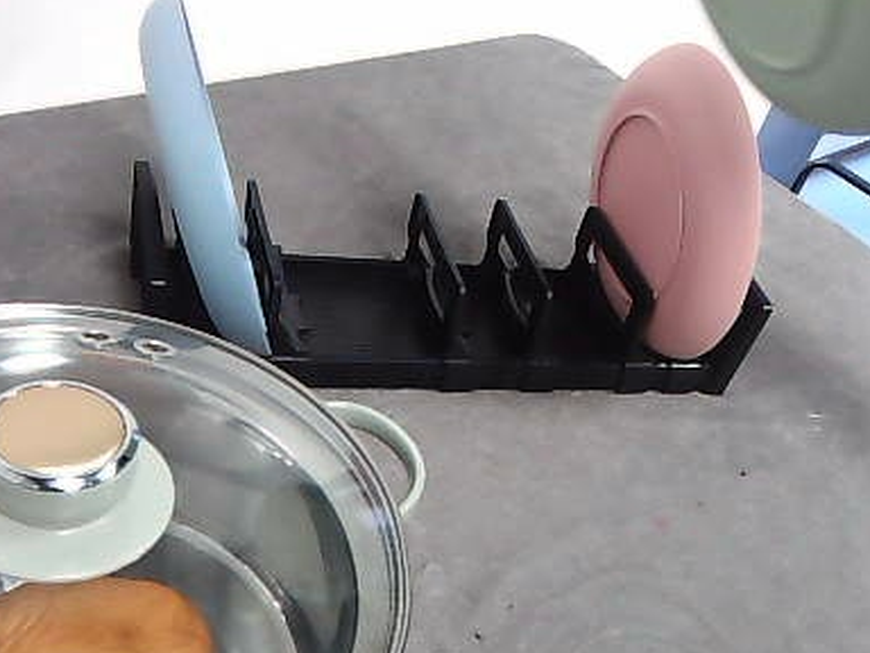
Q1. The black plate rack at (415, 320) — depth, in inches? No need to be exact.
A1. roughly 28 inches

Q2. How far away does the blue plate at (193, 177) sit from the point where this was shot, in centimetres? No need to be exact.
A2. roughly 51 centimetres

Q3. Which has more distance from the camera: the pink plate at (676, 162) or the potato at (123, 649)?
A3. the pink plate

